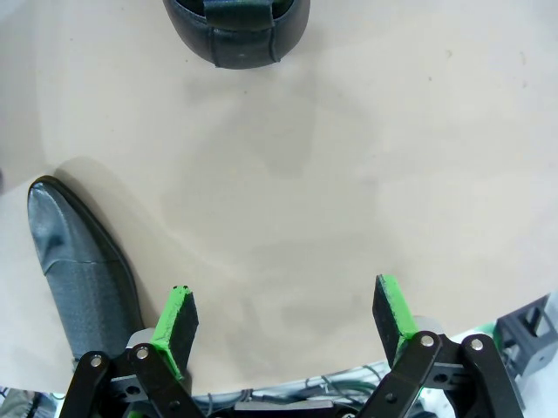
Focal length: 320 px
camera range to the spot at (114, 67) - 179 mm
the spot at (289, 242) z-depth - 242 mm
nearer to lens (the spot at (37, 398) / the spot at (482, 289)) - the spot at (482, 289)
